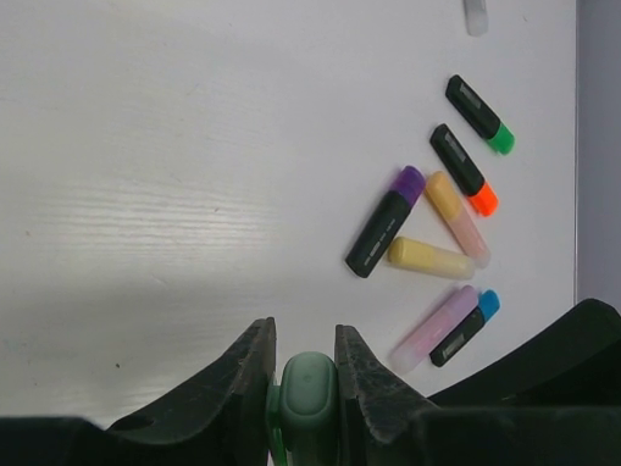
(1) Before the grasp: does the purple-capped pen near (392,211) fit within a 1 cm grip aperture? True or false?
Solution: False
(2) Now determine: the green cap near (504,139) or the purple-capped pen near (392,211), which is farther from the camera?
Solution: green cap
